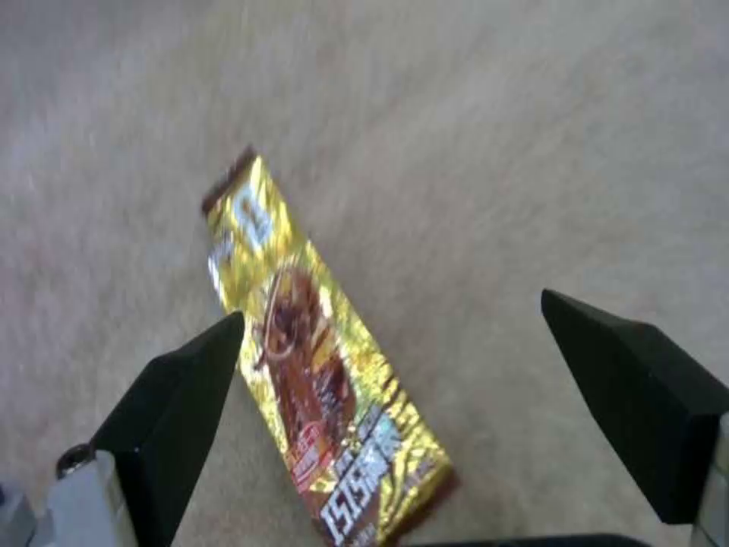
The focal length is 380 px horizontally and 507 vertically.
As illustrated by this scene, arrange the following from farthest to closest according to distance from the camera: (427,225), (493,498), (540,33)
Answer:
(540,33) → (427,225) → (493,498)

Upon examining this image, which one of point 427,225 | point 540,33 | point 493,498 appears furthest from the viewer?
point 540,33

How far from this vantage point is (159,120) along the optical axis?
270 millimetres

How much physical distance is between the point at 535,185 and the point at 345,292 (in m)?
0.141

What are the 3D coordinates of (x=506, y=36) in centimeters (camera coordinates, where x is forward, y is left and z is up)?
(29.6, -11.2, 13.8)

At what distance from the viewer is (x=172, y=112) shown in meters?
0.272

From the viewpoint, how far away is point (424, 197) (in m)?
0.251

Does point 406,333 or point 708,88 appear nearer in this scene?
point 406,333

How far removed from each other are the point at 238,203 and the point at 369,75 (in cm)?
12.5

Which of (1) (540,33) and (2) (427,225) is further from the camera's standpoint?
(1) (540,33)

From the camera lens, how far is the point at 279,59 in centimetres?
28.8

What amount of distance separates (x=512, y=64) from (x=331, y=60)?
13.9 centimetres

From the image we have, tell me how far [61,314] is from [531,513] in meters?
0.281

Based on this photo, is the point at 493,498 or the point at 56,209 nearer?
the point at 493,498

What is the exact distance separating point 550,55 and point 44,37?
396 millimetres

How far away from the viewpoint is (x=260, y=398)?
20.2 centimetres

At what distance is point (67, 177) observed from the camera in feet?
0.836

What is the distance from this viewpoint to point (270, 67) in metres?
0.285

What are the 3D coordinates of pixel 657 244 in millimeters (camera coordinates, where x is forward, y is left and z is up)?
(242, -190, 12)

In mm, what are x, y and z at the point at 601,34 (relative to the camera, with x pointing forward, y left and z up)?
(298, -189, 141)

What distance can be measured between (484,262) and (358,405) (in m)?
0.105

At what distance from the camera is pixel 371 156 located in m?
0.261

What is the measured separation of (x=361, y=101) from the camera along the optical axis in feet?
0.905
